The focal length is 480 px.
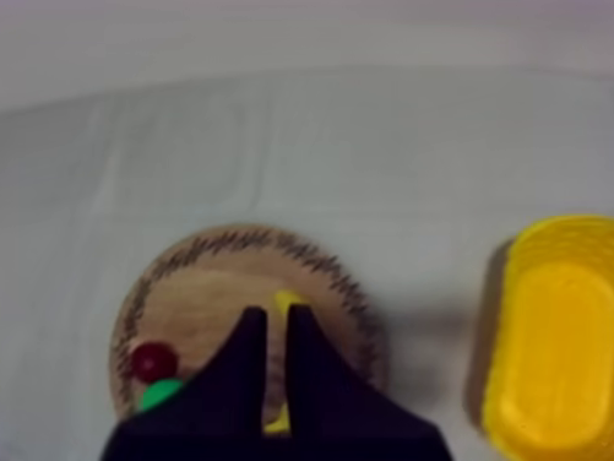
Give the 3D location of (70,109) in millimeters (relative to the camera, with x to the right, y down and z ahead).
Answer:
(-367, -189, 660)

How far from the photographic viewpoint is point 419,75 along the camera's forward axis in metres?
0.56

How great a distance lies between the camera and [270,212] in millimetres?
531

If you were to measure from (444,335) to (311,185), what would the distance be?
0.22 m

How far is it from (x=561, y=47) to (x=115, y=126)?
60.3 centimetres

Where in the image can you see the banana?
[286,300]

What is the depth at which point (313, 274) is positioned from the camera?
487 mm

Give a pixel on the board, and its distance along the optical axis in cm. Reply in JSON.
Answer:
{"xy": [193, 300], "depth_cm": 51.1}

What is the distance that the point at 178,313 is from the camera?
0.51 meters

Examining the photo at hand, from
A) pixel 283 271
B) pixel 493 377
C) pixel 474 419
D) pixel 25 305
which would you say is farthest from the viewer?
pixel 25 305

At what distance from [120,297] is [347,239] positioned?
273mm

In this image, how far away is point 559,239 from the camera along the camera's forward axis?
1.308ft

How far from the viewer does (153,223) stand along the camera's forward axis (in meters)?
0.56

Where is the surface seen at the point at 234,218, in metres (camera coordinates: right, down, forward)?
(-0.082, -0.013, 0.537)

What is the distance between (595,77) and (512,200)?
22.8cm

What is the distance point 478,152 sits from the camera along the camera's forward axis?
1.674 feet

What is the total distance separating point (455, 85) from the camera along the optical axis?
547 mm

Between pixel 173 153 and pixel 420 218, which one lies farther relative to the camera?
pixel 173 153

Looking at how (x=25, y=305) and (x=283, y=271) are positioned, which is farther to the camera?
(x=25, y=305)
